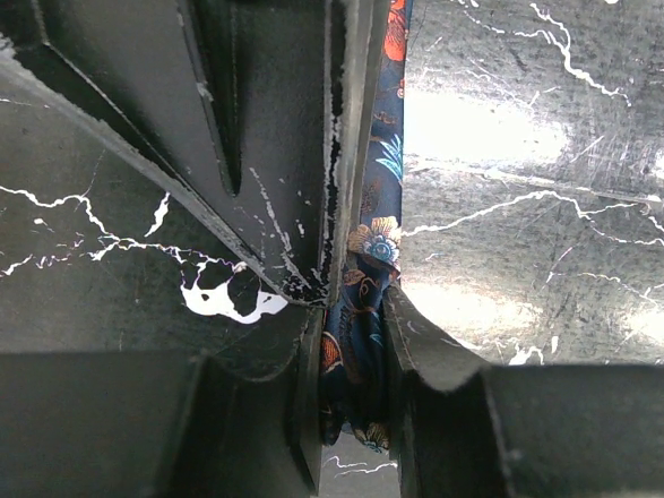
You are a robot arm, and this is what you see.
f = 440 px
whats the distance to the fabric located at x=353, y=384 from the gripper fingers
39 mm
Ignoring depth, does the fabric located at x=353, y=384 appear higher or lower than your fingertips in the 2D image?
lower
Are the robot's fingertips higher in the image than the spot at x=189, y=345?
yes
